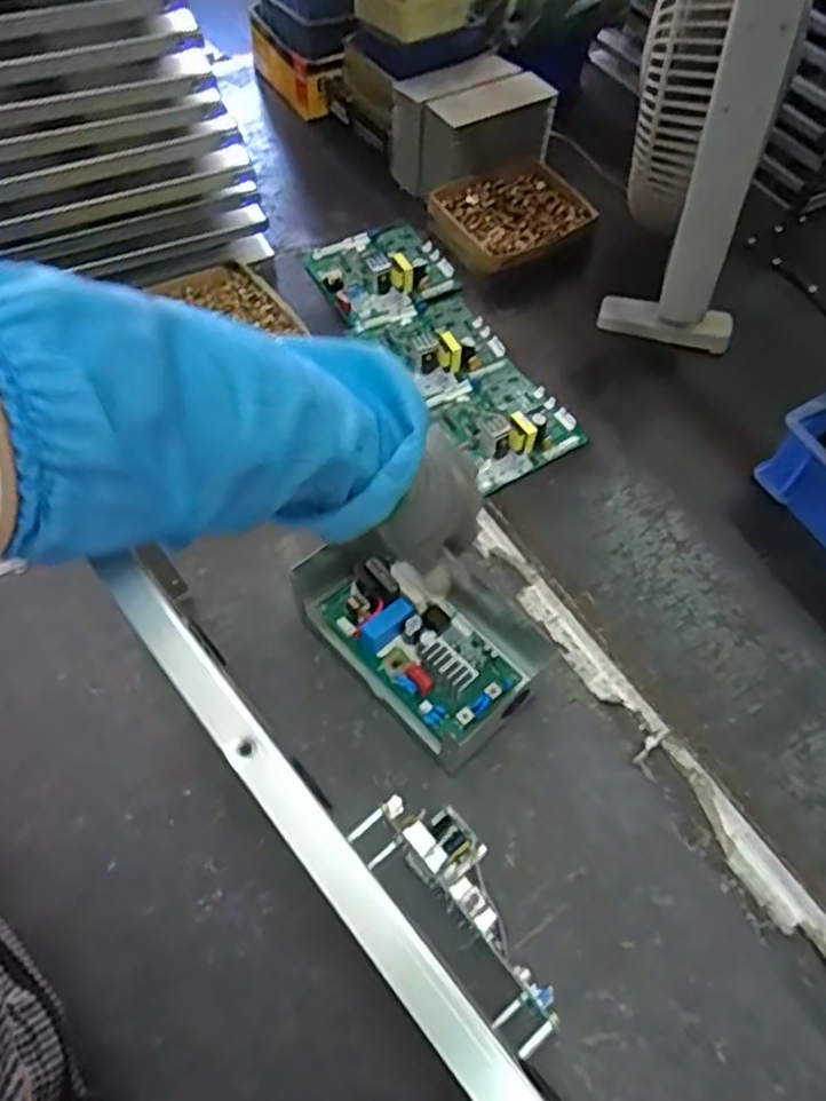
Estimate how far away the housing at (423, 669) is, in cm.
59.0
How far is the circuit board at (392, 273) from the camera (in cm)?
85.3
